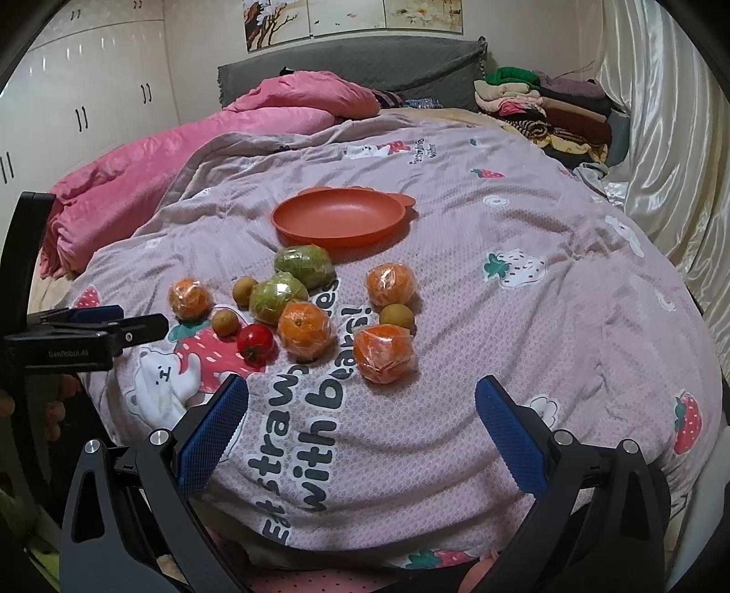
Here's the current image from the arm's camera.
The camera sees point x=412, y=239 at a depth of 279 millimeters.
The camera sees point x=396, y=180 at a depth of 402 millimeters.
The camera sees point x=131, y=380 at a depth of 192 millimeters.
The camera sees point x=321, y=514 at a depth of 139 millimeters.
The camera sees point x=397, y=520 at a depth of 131 millimeters.
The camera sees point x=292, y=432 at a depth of 159 millimeters.
